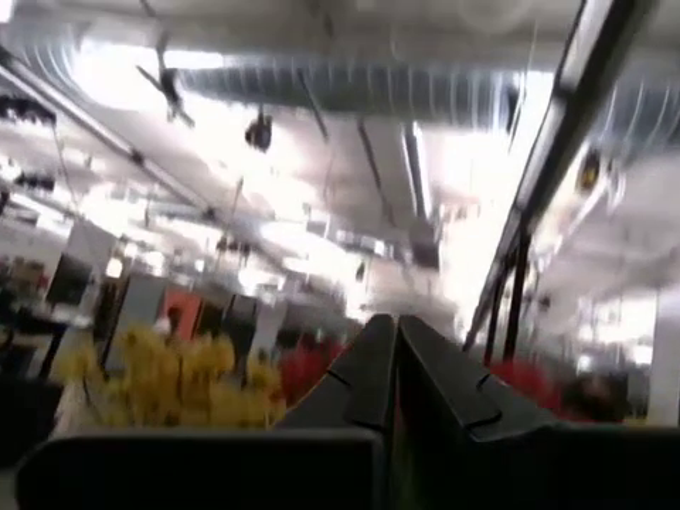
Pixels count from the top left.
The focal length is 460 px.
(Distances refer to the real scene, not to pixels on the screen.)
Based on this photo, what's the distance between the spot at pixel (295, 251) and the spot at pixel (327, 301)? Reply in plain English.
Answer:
It comes to 0.73 m.
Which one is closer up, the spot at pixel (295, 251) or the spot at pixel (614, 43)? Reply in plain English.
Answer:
The spot at pixel (614, 43) is nearer.
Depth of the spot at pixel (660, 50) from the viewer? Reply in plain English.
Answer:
2.13 m.
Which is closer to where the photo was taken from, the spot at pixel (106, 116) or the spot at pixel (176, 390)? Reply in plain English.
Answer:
Closer: the spot at pixel (176, 390)
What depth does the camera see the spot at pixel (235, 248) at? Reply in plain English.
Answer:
5.66 m.
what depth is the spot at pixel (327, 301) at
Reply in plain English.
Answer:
Estimated at 5.64 m.
